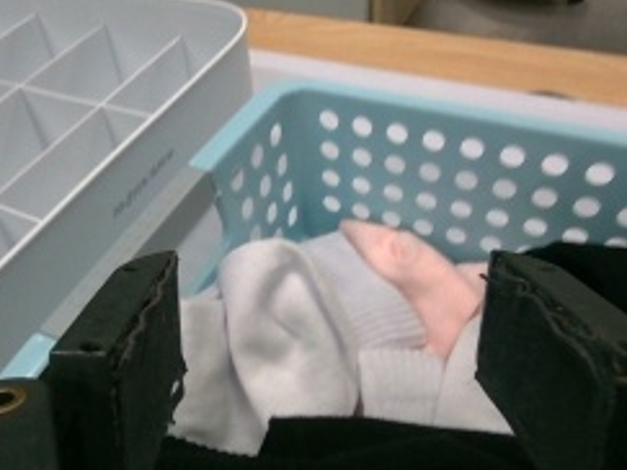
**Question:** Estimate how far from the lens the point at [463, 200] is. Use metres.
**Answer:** 0.236m.

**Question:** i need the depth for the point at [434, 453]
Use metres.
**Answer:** 0.146m.

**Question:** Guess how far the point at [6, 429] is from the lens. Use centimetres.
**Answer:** 5.8cm.

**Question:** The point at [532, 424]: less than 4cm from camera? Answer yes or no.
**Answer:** No.

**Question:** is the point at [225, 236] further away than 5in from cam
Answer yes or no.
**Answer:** Yes.

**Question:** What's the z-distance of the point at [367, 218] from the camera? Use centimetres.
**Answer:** 26.7cm.

